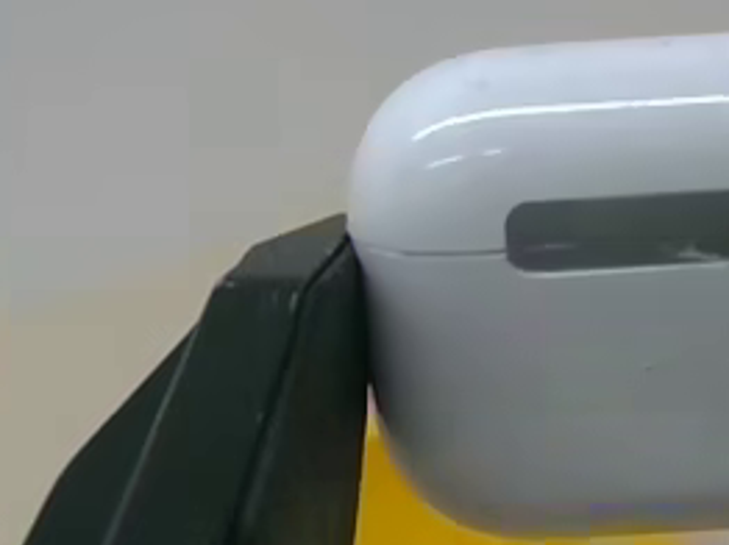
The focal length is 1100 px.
Input: Tell me the distance from the viewpoint to point (605, 501). [meters]
Output: 0.091 meters
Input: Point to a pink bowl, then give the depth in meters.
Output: This image doesn't seem to have a pink bowl in it.
Input: Is a white case visible? True or false?
Output: True
